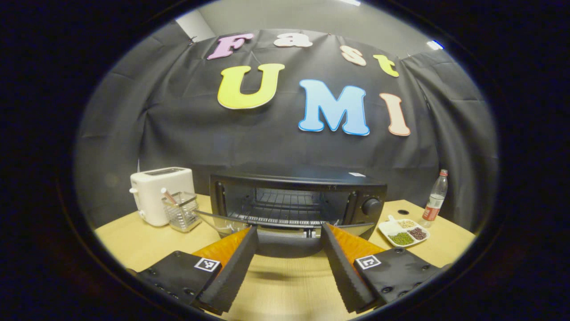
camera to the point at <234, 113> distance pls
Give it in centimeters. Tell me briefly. The point at <234, 113> is at a depth of 59.2 centimeters.
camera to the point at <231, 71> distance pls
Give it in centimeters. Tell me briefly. The point at <231, 71> is at a depth of 59.6 centimeters.
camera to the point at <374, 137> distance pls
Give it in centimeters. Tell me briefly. The point at <374, 137> is at a depth of 61.9 centimeters.
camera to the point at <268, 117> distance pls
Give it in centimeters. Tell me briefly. The point at <268, 117> is at a depth of 60.7 centimeters.
